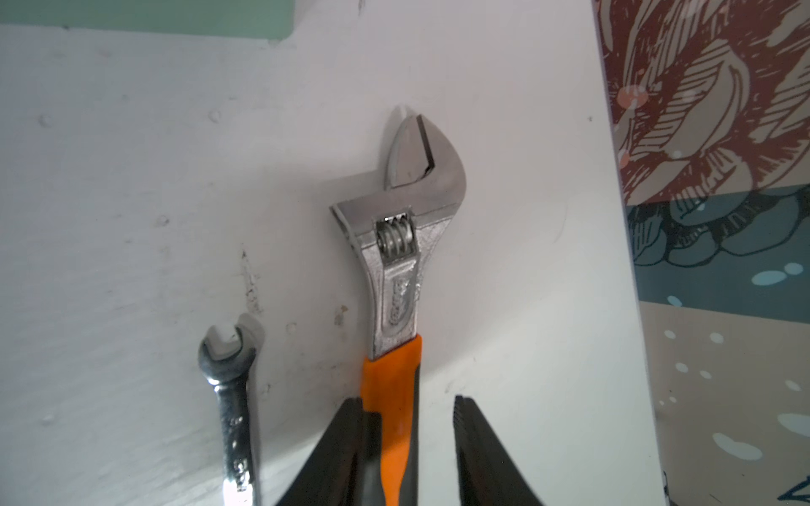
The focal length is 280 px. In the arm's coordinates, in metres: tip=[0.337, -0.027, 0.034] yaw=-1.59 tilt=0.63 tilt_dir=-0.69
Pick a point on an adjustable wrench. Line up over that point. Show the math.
Adjustable wrench: at (396, 302)
Where the gripper would land: (402, 408)
Error right in the picture ≈ -0.002 m
Error up in the picture ≈ 0.034 m
Picture right, in the arm's axes = (cos(yaw), sin(yaw)) = (cos(-1.59), sin(-1.59)) = (-0.019, -1.000)
Picture up, in the arm's axes = (-sin(yaw), cos(yaw)) = (1.000, -0.019)
Move = error right * picture right + error up * picture up = -0.002 * (-0.019, -1.000) + 0.034 * (1.000, -0.019) = (0.034, 0.001) m
Goal = tip + move = (0.337, -0.027) + (0.034, 0.001) = (0.371, -0.026) m
Distance to move = sqrt(0.034^2 + 0.001^2) = 0.034 m
Already lined up (within 0.02 m)? 0.034 >= 0.02, so no
